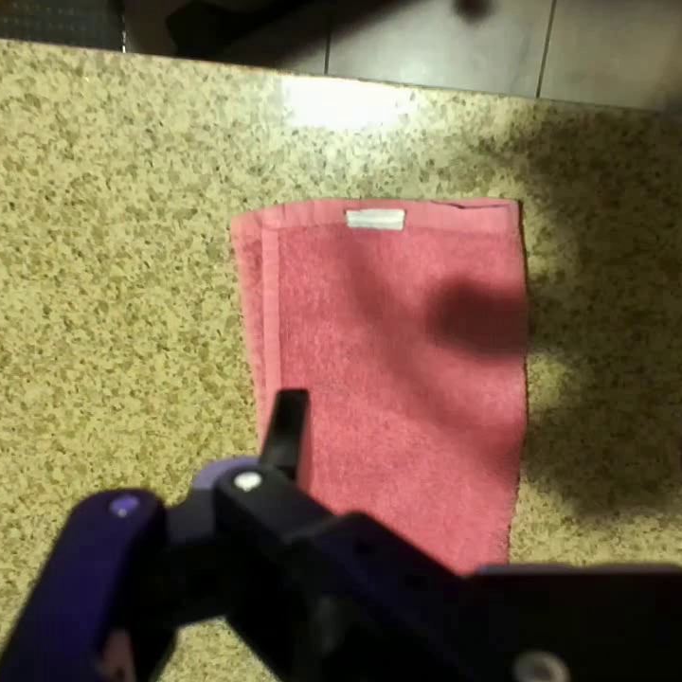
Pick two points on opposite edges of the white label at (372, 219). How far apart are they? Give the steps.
True size ≈ 2.9 cm
Edges: (346, 219), (403, 219)
Size in pixels = 403 − 346 = 57 px
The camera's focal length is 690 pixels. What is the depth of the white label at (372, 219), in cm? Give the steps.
Depth = focal length × true size / size in pixels = 690 × 2.9 / 57 = 35.1 cm
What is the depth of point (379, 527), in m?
0.096
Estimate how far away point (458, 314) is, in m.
0.359
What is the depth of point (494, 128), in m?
0.335
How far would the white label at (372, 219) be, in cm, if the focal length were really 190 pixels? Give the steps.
Depth = focal length × true size / size in pixels = 190 × 2.9 / 57 = 9.7 cm
